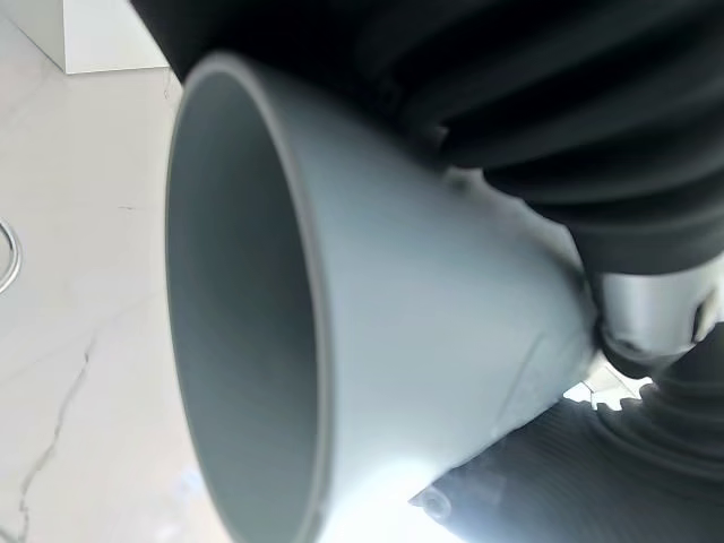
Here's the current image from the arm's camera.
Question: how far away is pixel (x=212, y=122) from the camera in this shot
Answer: Approx. 0.080 m.

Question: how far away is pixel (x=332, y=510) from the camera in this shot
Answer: Approx. 0.060 m.

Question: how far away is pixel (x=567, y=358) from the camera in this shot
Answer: Approx. 0.097 m.

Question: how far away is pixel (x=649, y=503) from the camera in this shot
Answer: Approx. 0.106 m.

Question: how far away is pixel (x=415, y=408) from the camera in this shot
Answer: Approx. 0.065 m.

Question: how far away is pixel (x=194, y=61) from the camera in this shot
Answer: Approx. 0.064 m.

